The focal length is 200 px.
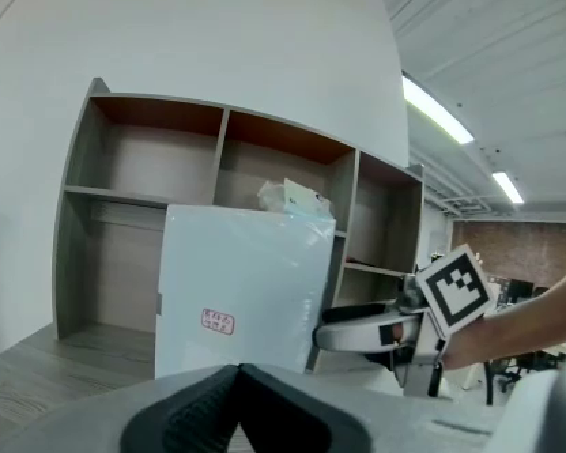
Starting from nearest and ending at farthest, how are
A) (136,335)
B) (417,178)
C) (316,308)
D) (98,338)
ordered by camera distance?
(316,308), (98,338), (136,335), (417,178)

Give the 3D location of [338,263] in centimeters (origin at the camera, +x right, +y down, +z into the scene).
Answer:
(12.8, 8.2, 47.2)

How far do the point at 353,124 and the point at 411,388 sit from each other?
2.323 feet

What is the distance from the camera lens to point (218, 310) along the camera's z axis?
252mm

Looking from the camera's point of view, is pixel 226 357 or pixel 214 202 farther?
pixel 214 202

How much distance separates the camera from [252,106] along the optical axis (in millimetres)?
551

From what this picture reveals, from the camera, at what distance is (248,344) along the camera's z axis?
0.785 feet

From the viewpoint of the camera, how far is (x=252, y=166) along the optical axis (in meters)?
0.540

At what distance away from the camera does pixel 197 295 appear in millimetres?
260

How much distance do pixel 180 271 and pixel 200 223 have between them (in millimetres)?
78

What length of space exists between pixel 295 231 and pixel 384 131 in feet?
2.228

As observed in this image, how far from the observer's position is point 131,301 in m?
0.401

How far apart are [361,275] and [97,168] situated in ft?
2.609

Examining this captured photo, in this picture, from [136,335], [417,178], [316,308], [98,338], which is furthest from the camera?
[417,178]

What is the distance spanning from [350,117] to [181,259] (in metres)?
0.673

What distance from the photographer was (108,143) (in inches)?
15.80

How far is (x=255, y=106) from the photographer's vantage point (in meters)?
0.554

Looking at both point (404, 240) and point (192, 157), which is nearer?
point (192, 157)

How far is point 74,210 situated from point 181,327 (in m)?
0.359

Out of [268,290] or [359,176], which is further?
[359,176]

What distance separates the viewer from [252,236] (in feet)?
0.843

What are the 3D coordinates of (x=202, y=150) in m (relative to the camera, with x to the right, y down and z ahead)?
(-0.196, -0.199, 0.491)

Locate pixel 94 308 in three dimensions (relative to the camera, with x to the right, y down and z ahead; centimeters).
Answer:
(-48.1, 19.3, 36.2)
